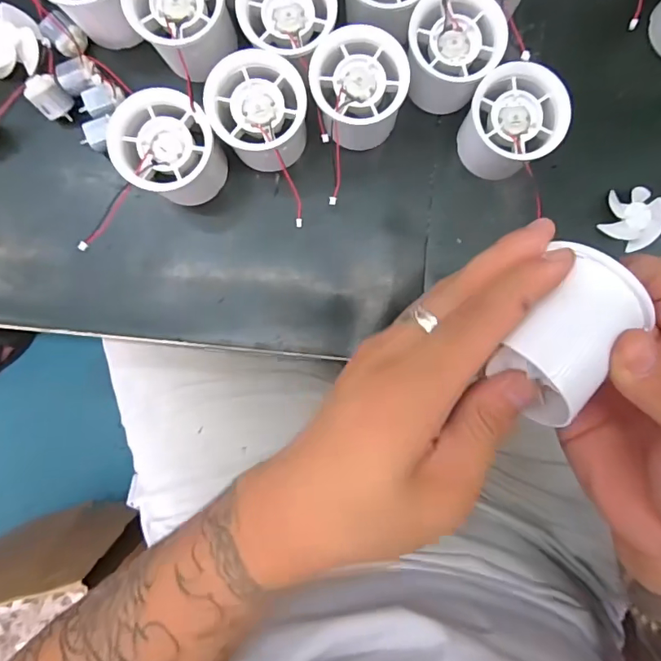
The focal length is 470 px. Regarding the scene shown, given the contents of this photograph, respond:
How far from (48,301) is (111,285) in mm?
42

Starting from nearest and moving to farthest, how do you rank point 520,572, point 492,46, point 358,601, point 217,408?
point 492,46, point 358,601, point 520,572, point 217,408

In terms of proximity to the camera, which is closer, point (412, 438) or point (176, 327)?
point (412, 438)

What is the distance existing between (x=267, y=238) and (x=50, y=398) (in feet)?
4.849

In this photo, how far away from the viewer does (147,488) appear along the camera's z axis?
18.38 inches

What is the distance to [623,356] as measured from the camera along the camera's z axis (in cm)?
16.5

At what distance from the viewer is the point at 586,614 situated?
1.107 feet

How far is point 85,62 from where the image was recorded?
30.1 cm

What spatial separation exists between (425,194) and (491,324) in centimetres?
18.1

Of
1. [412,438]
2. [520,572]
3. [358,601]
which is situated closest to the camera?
[412,438]

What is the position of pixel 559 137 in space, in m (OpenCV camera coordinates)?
(0.134, -0.113, 0.261)

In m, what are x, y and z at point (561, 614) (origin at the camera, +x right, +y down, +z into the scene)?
(0.160, 0.194, 0.328)

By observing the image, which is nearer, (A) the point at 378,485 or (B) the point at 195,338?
(A) the point at 378,485

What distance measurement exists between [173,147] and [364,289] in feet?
0.477

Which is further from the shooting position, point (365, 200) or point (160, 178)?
point (365, 200)

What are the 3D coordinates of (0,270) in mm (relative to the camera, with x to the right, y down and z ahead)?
(-217, -41, 328)

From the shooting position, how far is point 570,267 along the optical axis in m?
0.165

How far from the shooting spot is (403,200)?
1.036 ft

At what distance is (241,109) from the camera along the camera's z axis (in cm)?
27.3

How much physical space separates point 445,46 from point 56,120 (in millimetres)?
252

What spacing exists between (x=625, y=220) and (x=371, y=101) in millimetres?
186

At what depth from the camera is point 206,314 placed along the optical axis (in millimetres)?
320

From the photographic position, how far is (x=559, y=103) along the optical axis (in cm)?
26.0
